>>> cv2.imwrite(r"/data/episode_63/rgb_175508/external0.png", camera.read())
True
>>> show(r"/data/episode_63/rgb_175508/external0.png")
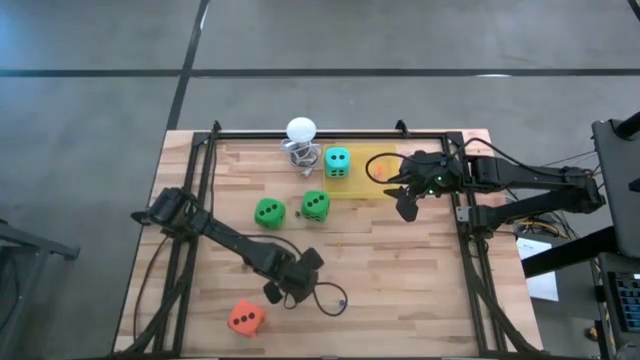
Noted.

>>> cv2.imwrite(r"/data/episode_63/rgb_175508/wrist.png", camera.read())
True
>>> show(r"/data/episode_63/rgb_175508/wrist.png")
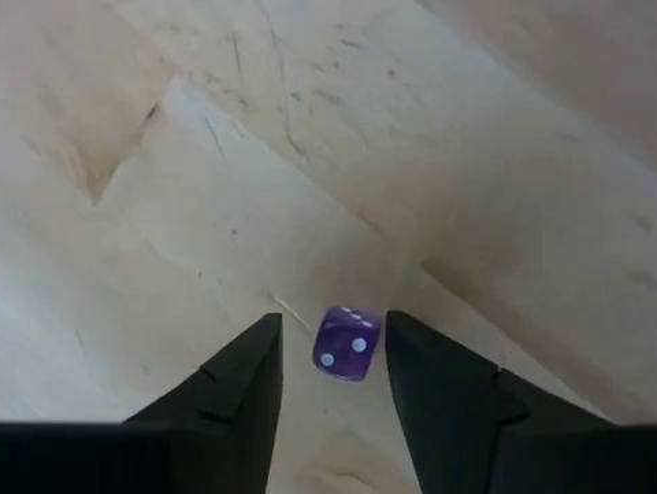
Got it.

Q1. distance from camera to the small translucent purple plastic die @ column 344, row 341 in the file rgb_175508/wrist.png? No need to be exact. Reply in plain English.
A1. 0.10 metres from the camera.

